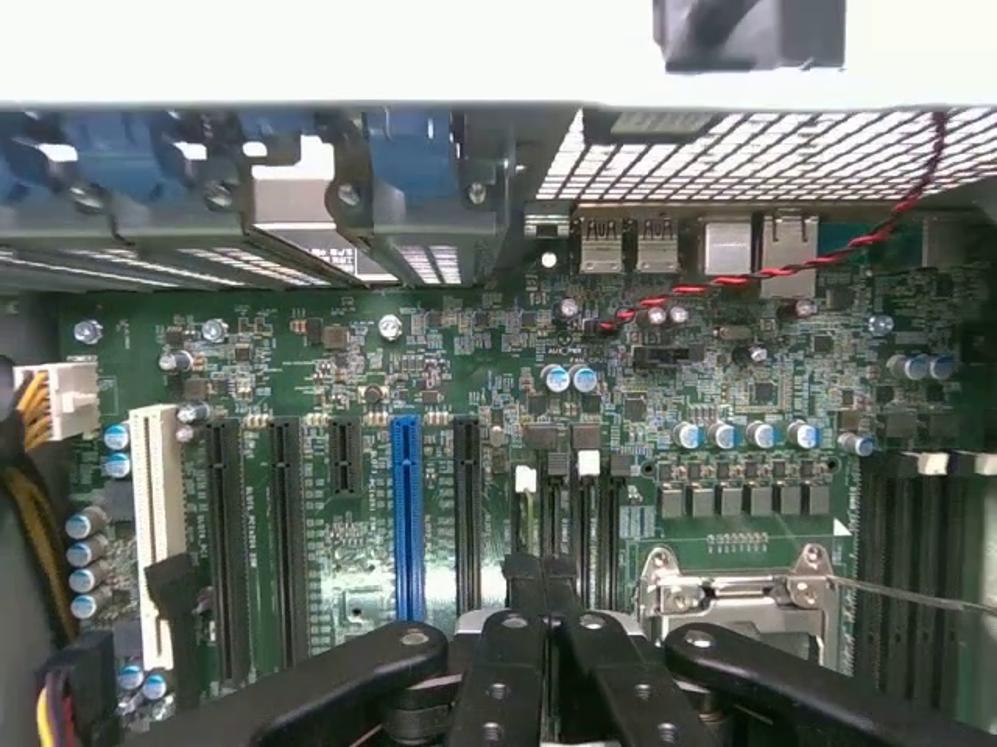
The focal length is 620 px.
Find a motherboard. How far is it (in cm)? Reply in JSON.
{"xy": [362, 444], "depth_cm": 21.0}
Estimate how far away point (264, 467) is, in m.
0.210
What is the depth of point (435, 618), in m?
0.215
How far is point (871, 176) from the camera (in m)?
0.149
